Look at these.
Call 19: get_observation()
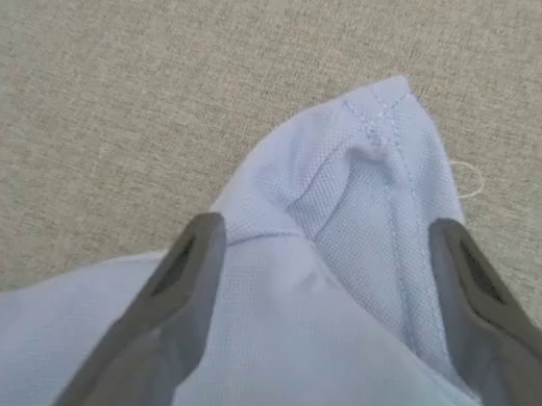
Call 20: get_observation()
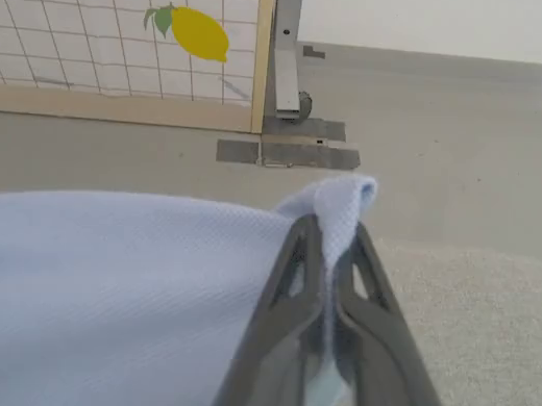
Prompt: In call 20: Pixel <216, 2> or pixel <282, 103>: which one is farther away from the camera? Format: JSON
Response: {"result": "pixel <282, 103>"}

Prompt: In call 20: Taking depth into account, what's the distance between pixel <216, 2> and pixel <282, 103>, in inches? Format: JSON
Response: {"result_in": 8.7}

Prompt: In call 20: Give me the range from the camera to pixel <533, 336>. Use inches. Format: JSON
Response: {"result_in": 14.3}

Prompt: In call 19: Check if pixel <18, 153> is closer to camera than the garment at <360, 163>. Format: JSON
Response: {"result": false}

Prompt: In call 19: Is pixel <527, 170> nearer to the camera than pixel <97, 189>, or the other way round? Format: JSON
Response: {"result": "pixel <527, 170>"}

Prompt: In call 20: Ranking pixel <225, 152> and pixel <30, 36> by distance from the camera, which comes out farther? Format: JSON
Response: {"result": "pixel <225, 152>"}

